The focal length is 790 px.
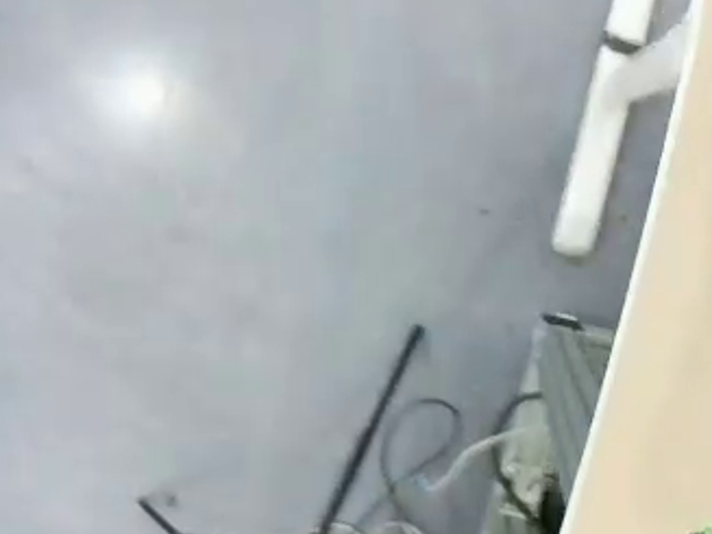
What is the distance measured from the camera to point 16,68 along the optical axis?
1287 millimetres

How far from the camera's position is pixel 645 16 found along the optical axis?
3.620 feet

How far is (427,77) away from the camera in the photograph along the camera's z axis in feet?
3.888

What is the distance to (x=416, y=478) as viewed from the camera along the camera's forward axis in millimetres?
1293

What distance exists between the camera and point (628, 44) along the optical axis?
1120 millimetres

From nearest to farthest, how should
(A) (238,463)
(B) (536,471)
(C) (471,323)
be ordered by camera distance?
1. (B) (536,471)
2. (C) (471,323)
3. (A) (238,463)

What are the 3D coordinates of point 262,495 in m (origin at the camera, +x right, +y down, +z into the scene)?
(-0.172, 0.396, 1.339)

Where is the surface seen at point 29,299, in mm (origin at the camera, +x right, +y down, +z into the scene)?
(-595, 49, 1348)

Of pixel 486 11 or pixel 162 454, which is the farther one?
pixel 162 454

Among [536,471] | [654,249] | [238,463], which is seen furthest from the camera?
[238,463]

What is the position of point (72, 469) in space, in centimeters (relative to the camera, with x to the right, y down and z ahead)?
(-54.4, 36.7, 139.2)

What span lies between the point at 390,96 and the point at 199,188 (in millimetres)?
341

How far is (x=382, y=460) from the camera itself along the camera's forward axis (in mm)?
1295

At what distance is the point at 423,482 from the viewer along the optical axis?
1293 mm

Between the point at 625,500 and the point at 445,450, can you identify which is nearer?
the point at 625,500

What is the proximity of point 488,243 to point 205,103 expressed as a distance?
0.505 meters

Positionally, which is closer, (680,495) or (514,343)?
(680,495)

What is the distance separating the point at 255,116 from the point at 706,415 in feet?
3.282

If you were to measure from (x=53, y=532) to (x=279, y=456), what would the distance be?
525 mm

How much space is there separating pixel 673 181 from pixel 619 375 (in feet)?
0.302

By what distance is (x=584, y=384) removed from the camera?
80.3 centimetres

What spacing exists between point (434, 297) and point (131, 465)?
0.634 meters

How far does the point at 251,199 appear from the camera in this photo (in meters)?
1.256
